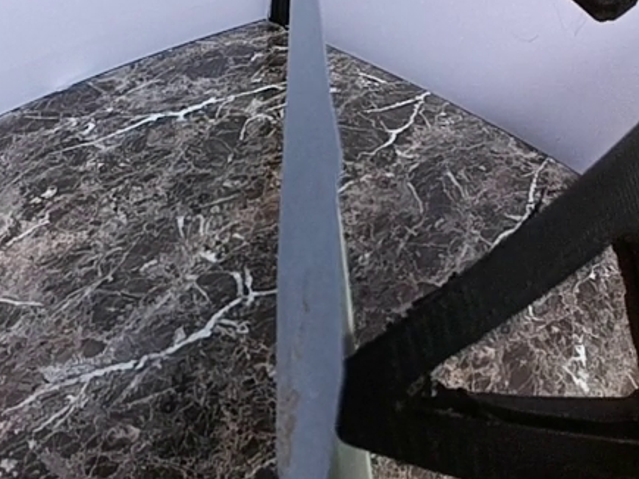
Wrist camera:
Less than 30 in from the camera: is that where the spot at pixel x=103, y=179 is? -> yes
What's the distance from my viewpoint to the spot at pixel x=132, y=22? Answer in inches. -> 23.2 in
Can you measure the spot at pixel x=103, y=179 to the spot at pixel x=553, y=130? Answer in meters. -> 0.541 m
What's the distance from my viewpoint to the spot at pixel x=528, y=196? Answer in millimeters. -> 490 mm
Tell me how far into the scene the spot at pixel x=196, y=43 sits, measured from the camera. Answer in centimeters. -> 64.5 cm
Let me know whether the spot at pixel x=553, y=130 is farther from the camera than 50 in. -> no
